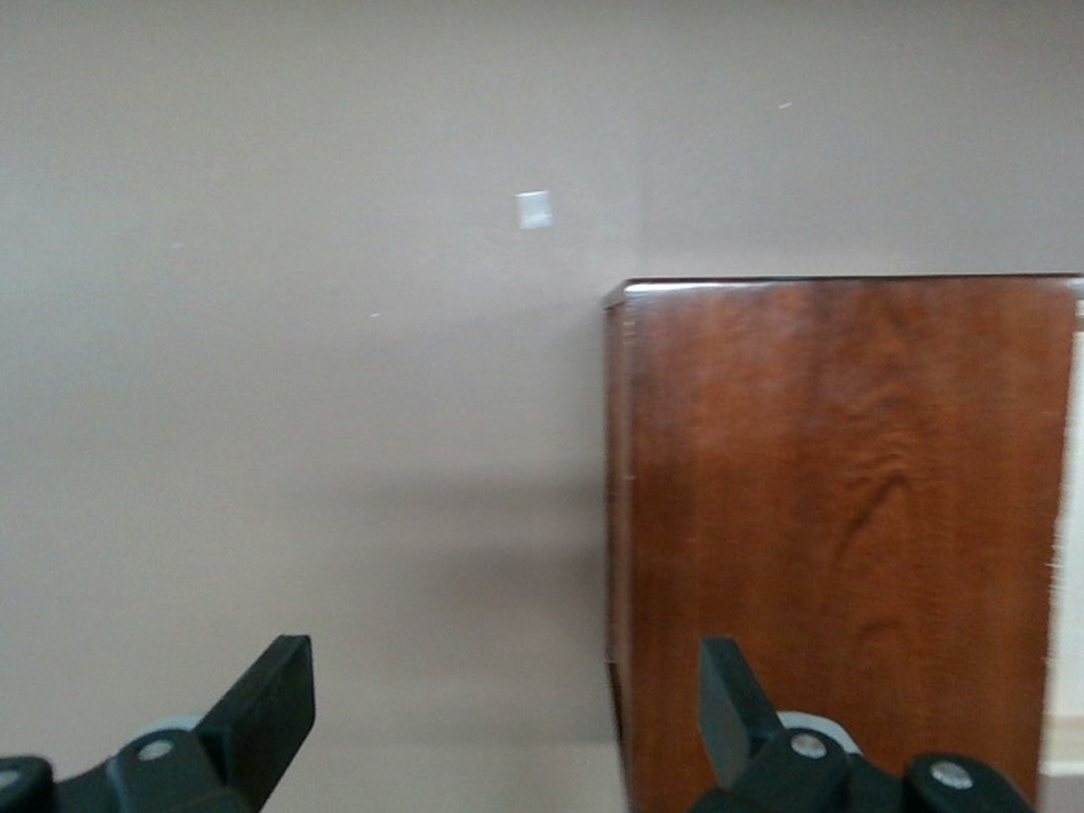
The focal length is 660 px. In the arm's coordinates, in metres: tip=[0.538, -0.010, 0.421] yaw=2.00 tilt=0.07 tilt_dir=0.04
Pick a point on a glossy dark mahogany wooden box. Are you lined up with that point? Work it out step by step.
Glossy dark mahogany wooden box: at (837, 447)
Spot straight below the gripper: (548, 411)
Error right in the picture ≈ 0.171 m
Error up in the picture ≈ 0.006 m (measured in the arm's xy plane; from this camera angle, the point appears below the landing spot)
Picture right, in the arm's axes = (cos(yaw), sin(yaw)) = (cos(2.00), sin(2.00)) = (-0.416, 0.909)
Picture up, in the arm's axes = (-sin(yaw), cos(yaw)) = (-0.909, -0.416)
Move = error right × picture right + error up × picture up = 0.171 × (-0.416, 0.909) + 0.006 × (-0.909, -0.416) = (-0.077, 0.153) m
New position = tip + move = (0.538, -0.010) + (-0.077, 0.153) = (0.461, 0.143) m
Length of the move = √((-0.077)² + 0.153²) = 0.171 m
Lined up (within 0.02 m)? 0.171 ≥ 0.02, so no
